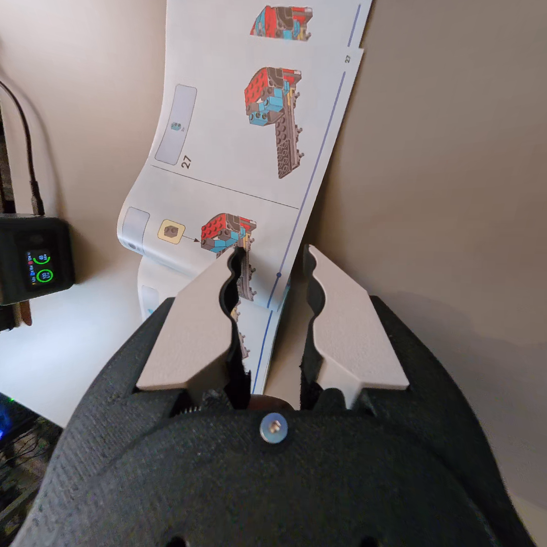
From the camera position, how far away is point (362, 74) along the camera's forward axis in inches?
5.23

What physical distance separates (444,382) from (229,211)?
142 mm

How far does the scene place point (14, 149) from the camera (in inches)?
9.04

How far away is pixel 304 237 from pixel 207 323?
0.10m

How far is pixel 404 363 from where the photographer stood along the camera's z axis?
0.07 m

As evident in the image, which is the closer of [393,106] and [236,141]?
[393,106]

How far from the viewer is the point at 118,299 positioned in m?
0.24

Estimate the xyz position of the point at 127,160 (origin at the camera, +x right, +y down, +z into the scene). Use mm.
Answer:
(-123, -95, 194)

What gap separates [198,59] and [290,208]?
0.393 feet

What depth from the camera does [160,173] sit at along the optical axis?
0.555 feet

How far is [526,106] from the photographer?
11.6cm

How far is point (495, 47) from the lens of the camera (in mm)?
114

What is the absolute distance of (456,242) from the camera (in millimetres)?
138

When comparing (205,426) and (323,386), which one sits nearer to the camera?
(205,426)

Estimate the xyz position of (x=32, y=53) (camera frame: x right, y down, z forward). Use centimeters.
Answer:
(-20.6, -18.7, 19.6)

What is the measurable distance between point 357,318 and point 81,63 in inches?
11.03

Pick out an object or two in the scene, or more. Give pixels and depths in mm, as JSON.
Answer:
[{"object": "open instruction booklet", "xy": [236, 124], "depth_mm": 156}, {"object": "beige table", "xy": [444, 177], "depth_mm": 133}]
